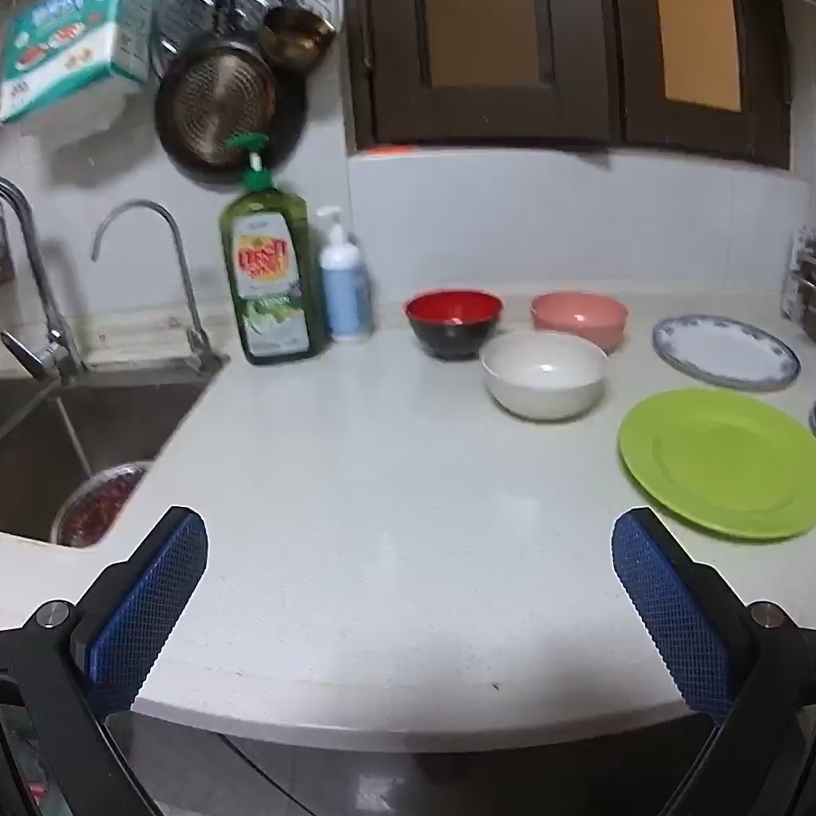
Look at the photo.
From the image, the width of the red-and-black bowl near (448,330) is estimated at 9.2 centimeters.
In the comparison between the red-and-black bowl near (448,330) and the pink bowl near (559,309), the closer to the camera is the red-and-black bowl.
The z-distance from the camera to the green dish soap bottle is 52.1 centimeters.
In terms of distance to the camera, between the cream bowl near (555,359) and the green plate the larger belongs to the cream bowl.
